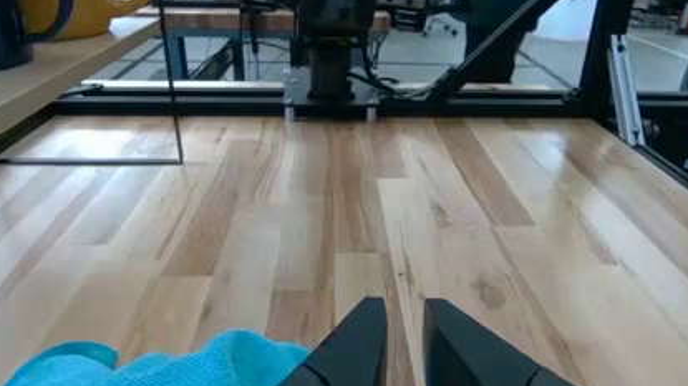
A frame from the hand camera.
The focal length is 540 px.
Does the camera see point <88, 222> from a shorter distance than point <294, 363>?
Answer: no
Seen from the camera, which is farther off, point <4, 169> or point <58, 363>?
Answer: point <4, 169>
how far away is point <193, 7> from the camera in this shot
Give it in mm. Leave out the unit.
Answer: 1834
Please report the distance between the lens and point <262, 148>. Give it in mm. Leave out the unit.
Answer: 631
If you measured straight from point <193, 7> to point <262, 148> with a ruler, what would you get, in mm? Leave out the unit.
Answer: 1386
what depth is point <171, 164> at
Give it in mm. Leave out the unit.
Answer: 585
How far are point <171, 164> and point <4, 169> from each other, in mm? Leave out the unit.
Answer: 167
